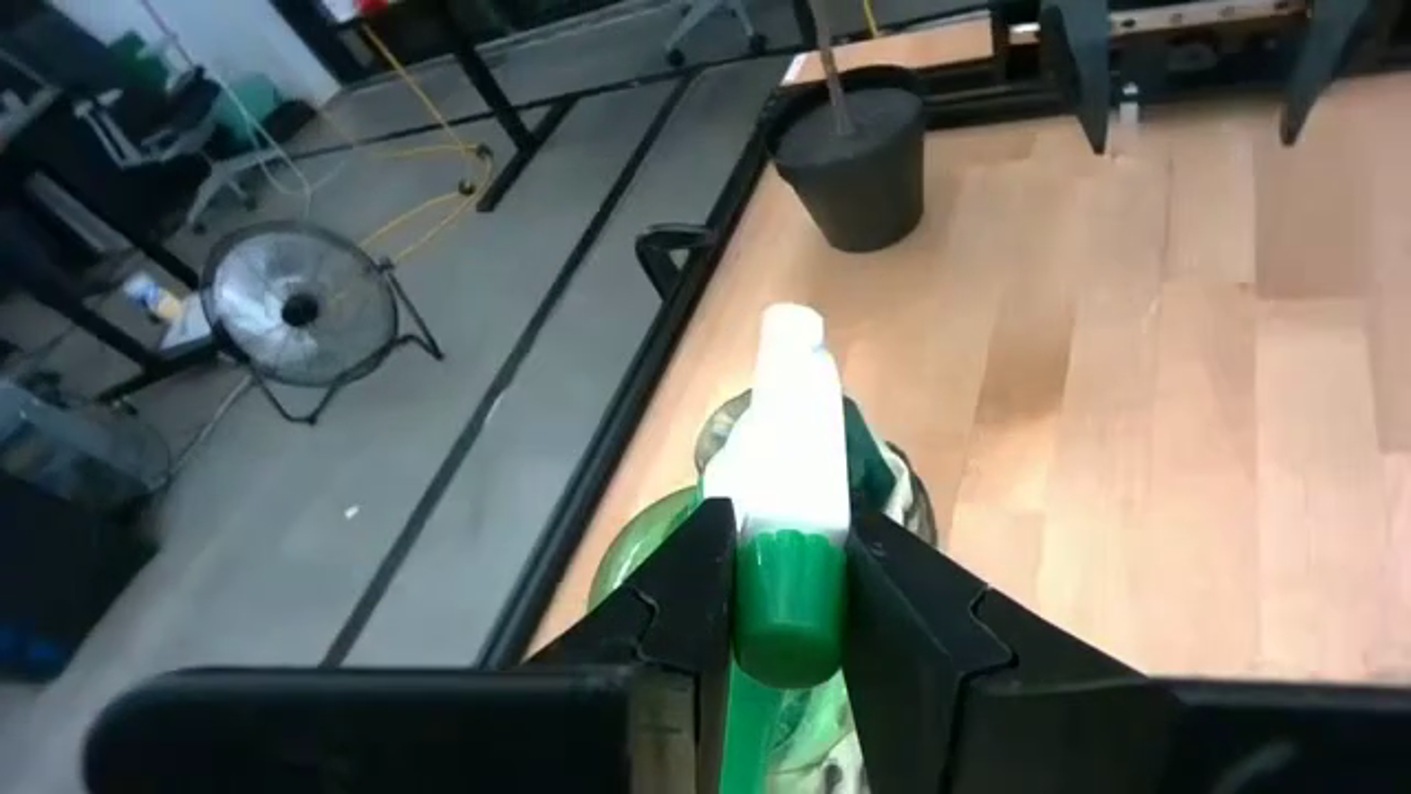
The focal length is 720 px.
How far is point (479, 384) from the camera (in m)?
2.097
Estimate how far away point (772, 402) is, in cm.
12.2
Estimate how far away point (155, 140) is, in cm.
350.6
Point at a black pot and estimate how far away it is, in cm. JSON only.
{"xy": [849, 173], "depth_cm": 49.2}
